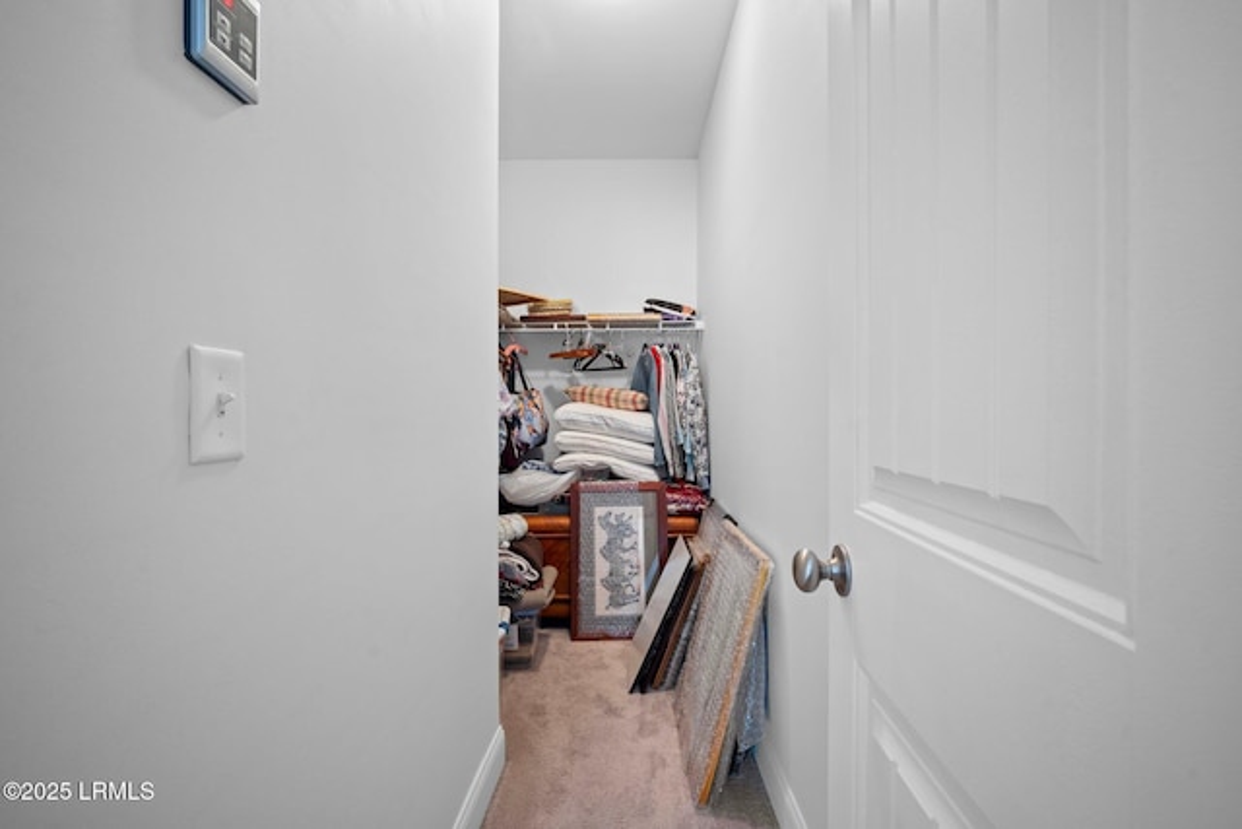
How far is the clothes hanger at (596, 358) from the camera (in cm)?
331.1
